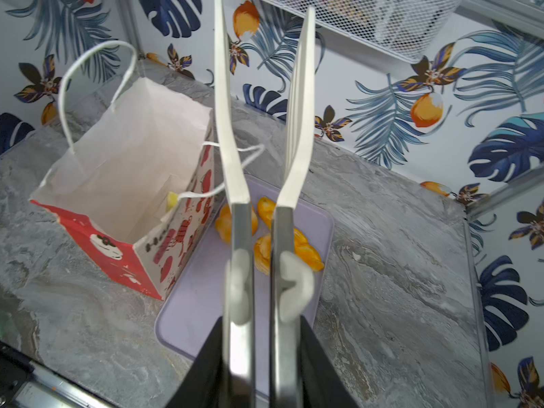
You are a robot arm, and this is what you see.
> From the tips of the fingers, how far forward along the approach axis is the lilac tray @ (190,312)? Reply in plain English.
Approx. 23.2 centimetres.
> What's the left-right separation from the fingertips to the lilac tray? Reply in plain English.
14.3 centimetres to the left or so.
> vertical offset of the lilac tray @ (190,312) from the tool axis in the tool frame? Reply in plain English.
It's 27.9 centimetres down in the gripper's frame.
